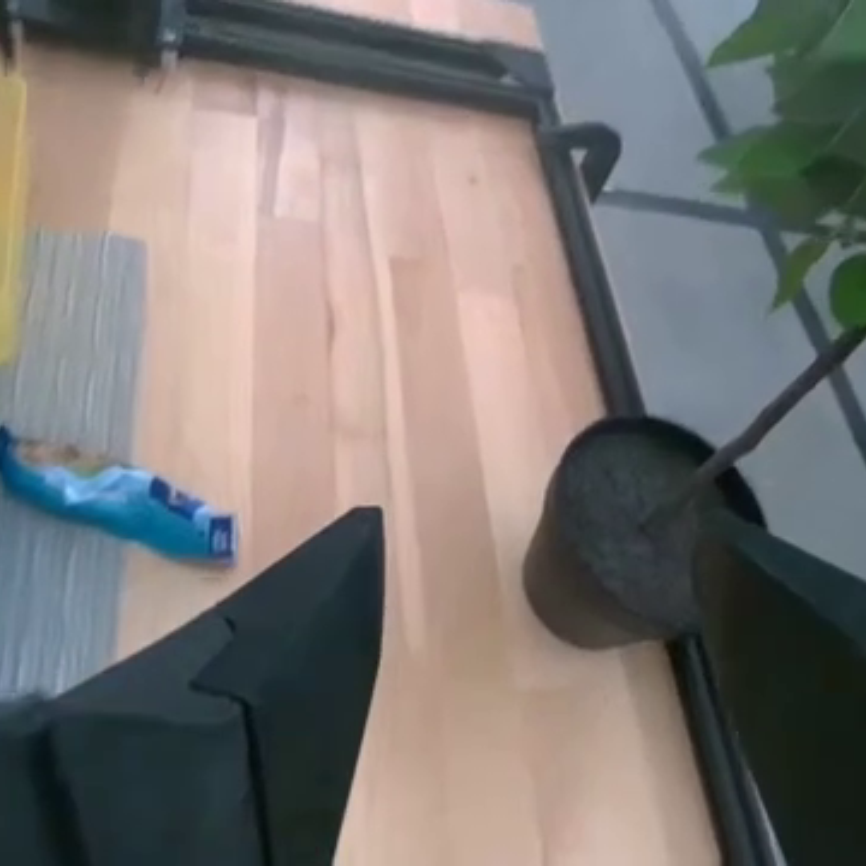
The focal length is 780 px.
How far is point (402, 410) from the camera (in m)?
0.495
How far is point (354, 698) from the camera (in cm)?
8.9
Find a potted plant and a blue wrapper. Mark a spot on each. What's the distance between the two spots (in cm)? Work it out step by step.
Potted plant: at (626, 530), depth ~ 38.8 cm
Blue wrapper: at (111, 491), depth ~ 38.1 cm
Gap in the image plane ~ 25.5 cm
Depth gap = 38.8 - 38.1 = 0.7 cm
Distance = sqrt(gap in the image plane**2 + depth gap**2) = sqrt(25.5**2 + 0.7**2) = 25.5 cm
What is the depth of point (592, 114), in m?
2.167
